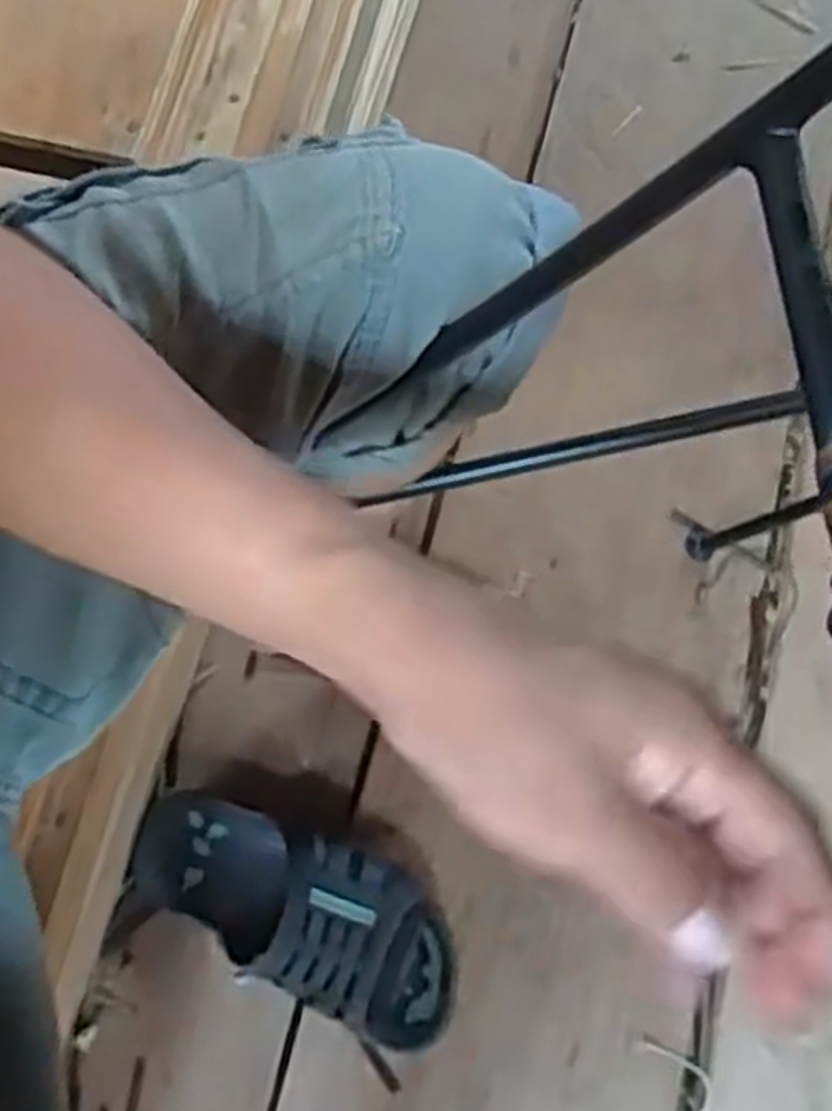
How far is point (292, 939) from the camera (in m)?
0.71
